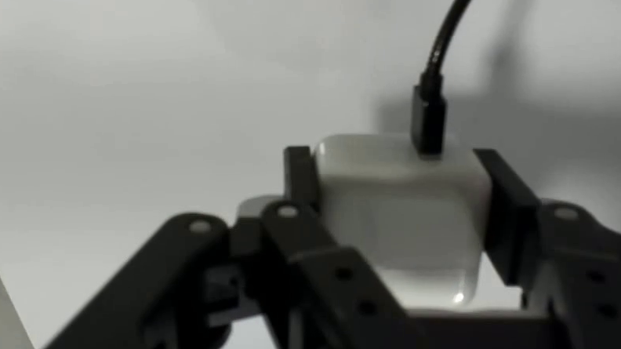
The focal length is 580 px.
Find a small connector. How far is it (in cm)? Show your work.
Location: (428, 116)
Edges: (426, 156), (430, 76)
Apparent size = sqrt((430 - 426)^2 + (156 - 76)^2) = 80 px
Physical size: about 2.2 cm
Distance from the camera = focal length * physical size / apparent size = 580 * 2.2 / 80 = 15.9 cm
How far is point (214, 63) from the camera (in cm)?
21.0
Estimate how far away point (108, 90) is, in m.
0.220
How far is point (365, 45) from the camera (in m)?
0.202
